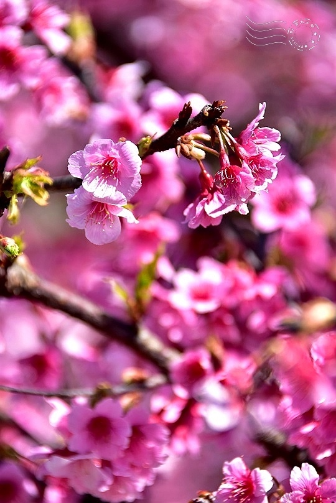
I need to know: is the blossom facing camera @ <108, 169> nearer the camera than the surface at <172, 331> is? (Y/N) Y.
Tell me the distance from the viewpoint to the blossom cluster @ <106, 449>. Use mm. It's roughly 378 mm from the lens.
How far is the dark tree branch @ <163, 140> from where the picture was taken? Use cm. I'd say 32.7 cm.
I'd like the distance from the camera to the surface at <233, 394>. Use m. About 0.433 m.
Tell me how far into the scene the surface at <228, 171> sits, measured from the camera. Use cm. Maybe 32.5 cm.
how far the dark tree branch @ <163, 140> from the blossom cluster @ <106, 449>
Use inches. Somewhere around 5.2 in.
